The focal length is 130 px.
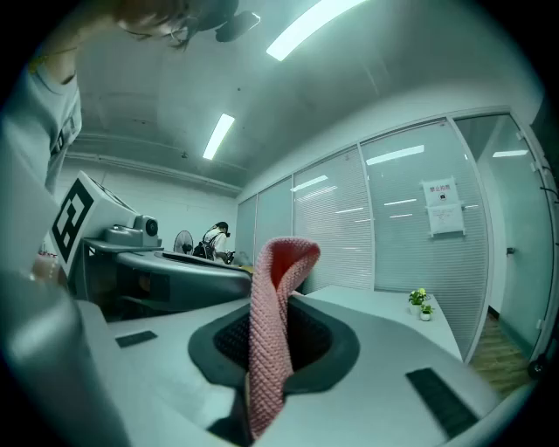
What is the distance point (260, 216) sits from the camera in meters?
2.540

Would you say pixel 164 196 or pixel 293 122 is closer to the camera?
pixel 293 122

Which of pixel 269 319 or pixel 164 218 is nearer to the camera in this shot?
pixel 269 319

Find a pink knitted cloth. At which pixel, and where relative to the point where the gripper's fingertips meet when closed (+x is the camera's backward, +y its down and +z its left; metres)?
[269, 336], offset (0.045, 0.008, -0.001)

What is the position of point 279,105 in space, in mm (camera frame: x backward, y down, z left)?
(-1787, -2098, 1)

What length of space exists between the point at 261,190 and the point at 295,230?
123.6 cm

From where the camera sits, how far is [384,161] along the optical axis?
103.4cm

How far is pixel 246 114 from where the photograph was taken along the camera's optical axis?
1938 millimetres

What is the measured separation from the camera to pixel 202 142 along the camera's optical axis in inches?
91.23

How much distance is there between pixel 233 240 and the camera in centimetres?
332.2

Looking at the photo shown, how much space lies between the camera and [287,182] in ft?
6.770

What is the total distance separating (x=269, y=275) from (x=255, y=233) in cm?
258.1

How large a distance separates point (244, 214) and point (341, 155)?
2.353 m

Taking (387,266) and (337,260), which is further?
(337,260)

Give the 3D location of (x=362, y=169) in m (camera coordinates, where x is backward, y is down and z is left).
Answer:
(-1.206, -0.615, -0.881)

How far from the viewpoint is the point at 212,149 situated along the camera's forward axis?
6.360 ft

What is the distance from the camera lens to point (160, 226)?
7.662 feet

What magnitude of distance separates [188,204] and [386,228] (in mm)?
3636
